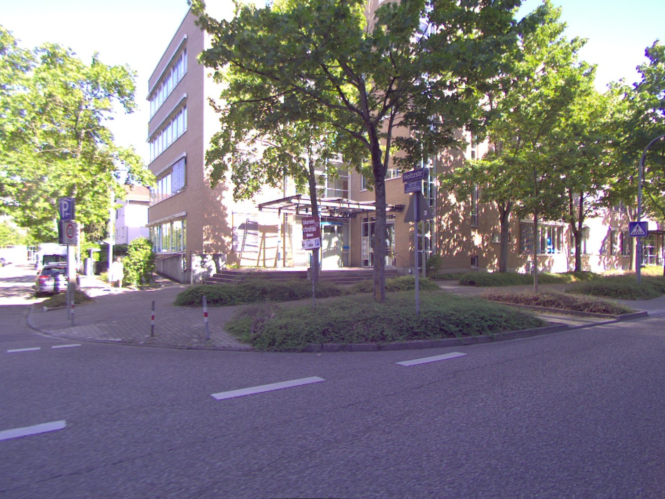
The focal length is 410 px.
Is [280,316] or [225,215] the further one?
[225,215]

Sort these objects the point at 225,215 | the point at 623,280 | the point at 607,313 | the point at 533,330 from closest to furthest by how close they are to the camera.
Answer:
the point at 533,330 < the point at 607,313 < the point at 623,280 < the point at 225,215

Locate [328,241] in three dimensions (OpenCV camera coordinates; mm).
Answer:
(-265, -465, 26122)

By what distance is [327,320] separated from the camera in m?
7.93

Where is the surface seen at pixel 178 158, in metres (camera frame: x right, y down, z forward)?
(-10.18, -5.77, 26.56)

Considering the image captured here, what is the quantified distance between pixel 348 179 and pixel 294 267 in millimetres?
9501

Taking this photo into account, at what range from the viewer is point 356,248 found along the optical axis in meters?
27.3

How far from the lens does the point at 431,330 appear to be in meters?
8.11

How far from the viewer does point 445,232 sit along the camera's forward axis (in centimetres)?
2570

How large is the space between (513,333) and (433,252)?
16.7m

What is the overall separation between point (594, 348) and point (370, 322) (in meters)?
3.81

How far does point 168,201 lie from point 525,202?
2351 centimetres

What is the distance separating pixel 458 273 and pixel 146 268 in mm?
17880

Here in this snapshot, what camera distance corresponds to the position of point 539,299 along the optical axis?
13.2m

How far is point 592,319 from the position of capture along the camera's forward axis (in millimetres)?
10498

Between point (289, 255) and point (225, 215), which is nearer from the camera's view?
point (225, 215)

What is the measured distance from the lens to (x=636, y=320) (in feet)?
34.0

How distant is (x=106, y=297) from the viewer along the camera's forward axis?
14768mm

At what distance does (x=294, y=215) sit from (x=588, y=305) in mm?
17284

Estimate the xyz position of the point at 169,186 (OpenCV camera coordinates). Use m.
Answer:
(-12.00, -4.41, 29.59)

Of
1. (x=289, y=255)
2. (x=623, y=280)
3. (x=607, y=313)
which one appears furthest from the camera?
(x=289, y=255)

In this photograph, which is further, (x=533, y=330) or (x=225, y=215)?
(x=225, y=215)

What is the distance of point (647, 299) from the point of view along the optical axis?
1523 cm
